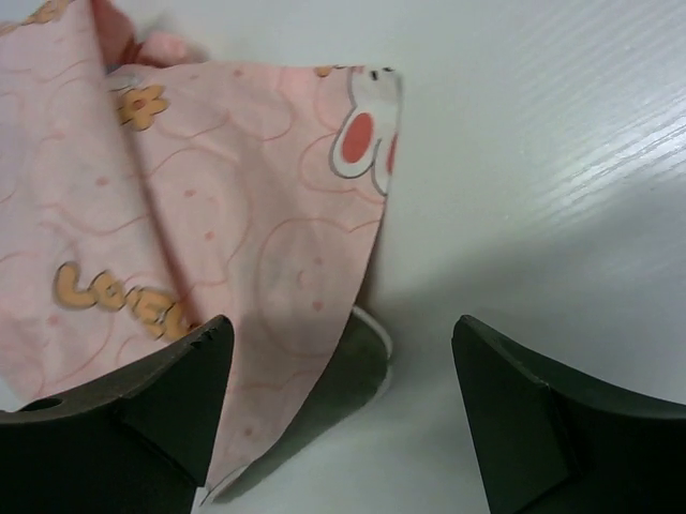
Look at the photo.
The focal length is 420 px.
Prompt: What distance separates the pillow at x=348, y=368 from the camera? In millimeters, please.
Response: Around 197 millimeters.

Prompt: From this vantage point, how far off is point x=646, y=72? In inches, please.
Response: Around 5.2 inches.

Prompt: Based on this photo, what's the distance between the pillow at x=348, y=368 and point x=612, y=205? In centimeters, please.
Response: Around 12.6 centimeters.

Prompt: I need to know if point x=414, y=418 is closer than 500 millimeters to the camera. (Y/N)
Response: Y.

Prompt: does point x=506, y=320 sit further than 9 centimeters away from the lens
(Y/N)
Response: Y.

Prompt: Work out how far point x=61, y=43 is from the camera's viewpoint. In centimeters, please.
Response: Around 19.6 centimeters.

